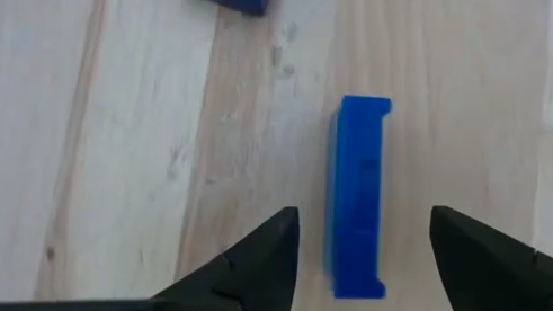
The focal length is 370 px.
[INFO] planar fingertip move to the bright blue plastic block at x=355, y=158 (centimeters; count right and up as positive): [-0.2, +1.3]
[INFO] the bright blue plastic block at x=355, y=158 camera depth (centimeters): 12.1
